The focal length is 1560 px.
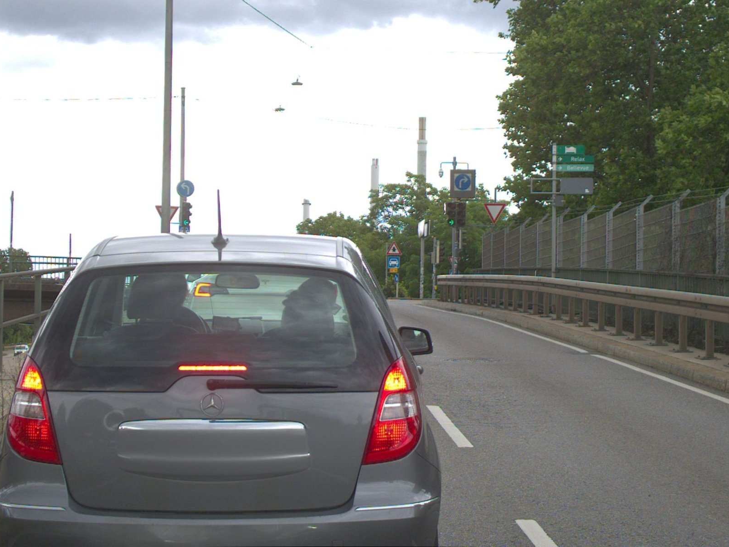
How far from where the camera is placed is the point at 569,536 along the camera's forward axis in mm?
8410

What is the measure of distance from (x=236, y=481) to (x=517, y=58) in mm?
31343

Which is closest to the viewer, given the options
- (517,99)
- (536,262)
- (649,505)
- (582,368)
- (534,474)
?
(649,505)

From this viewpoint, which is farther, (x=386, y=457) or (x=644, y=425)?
(x=644, y=425)

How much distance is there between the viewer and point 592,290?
28.0 meters

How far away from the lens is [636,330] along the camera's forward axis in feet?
81.9

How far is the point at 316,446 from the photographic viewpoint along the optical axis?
18.6 feet

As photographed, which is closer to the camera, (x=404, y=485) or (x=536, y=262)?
(x=404, y=485)

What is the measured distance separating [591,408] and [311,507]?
958cm

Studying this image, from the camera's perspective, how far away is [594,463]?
1128 centimetres

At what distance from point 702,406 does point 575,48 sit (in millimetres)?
26091

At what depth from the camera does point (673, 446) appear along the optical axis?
40.4 feet

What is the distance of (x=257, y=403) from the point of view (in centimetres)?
569

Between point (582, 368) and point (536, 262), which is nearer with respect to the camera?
point (582, 368)

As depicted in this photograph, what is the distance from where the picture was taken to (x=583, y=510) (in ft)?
30.6

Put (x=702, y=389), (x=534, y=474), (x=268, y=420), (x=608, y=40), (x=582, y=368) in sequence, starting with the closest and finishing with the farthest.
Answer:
(x=268, y=420), (x=534, y=474), (x=702, y=389), (x=582, y=368), (x=608, y=40)

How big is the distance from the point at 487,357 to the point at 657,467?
1033cm

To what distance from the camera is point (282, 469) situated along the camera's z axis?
5.71m

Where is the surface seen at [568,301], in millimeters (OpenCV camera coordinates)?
(4390, 595, 33691)

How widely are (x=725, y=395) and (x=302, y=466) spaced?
37.7 ft

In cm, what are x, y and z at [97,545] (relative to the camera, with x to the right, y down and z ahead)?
(-96, 98, 562)

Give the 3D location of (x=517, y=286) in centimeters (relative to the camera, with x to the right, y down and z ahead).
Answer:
(357, 31, 3659)

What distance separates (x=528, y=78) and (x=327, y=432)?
31.1 meters
